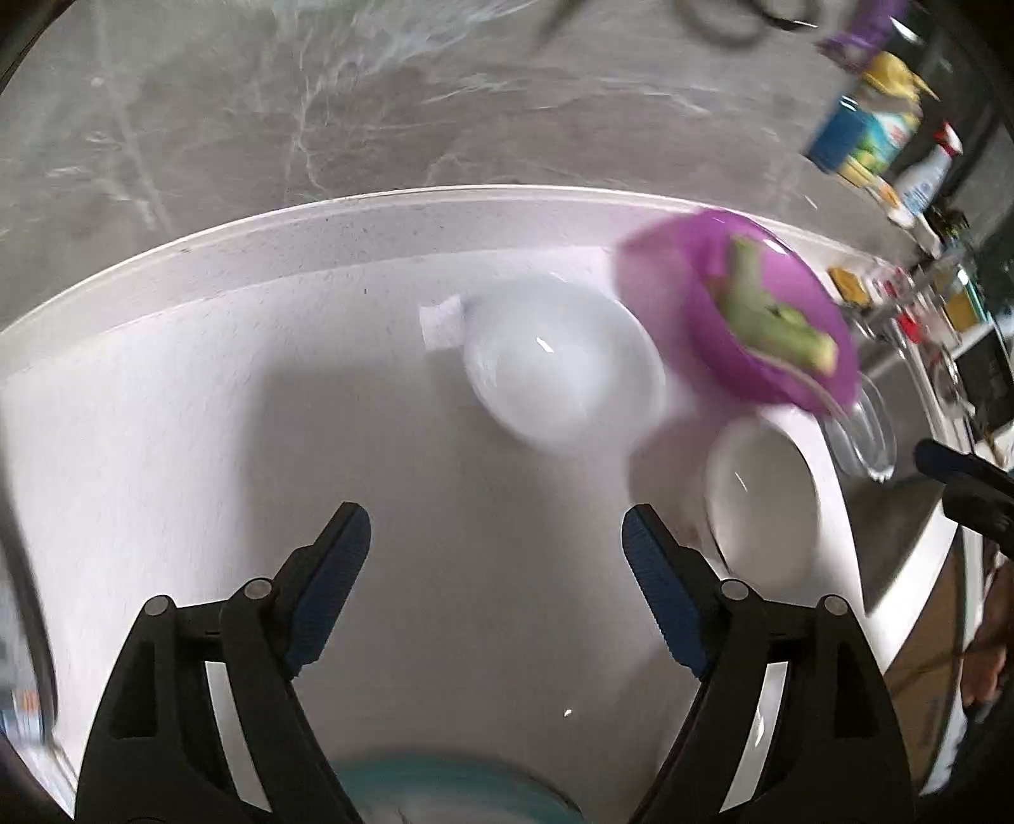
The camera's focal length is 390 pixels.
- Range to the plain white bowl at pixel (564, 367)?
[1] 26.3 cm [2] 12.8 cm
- 1
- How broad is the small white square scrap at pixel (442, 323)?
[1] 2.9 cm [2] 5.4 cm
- 1
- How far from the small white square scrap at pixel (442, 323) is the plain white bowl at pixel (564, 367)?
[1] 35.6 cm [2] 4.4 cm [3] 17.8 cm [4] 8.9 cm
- 4
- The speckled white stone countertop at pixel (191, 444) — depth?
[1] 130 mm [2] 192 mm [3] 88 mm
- 2
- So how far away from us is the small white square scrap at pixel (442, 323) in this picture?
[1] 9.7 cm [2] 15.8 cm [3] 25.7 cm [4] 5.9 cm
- 3
